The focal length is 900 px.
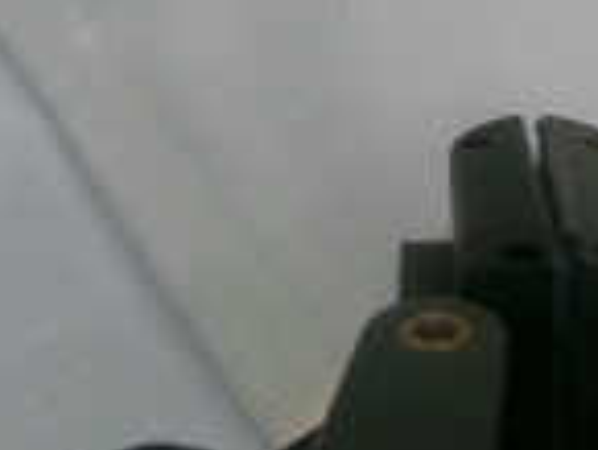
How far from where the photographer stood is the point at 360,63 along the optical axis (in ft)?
0.392

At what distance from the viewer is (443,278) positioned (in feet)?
0.279

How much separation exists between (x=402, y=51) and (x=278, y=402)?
48 mm

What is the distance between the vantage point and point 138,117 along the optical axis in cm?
12.2

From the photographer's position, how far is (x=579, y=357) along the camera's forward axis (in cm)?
7.6

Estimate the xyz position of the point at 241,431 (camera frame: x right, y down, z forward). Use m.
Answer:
(-0.006, 0.025, 0.112)

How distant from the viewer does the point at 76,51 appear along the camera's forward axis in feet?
0.412

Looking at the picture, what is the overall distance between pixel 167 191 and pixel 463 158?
0.140 ft

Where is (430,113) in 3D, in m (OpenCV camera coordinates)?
(0.018, -0.015, 0.117)

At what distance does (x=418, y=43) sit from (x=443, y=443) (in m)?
0.070

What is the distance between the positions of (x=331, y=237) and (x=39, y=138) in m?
0.041

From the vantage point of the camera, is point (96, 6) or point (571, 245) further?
point (96, 6)

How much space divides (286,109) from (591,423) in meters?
0.060

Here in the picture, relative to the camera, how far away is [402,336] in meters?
0.073

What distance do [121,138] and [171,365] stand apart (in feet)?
0.099

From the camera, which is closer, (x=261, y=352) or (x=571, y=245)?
(x=571, y=245)

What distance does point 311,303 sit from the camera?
113 millimetres

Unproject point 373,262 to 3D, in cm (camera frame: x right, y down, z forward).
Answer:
(1.0, 0.5, 11.3)

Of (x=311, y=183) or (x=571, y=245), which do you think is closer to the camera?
(x=571, y=245)

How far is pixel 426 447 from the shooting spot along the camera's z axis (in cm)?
6.1

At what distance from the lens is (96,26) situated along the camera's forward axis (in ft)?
0.413
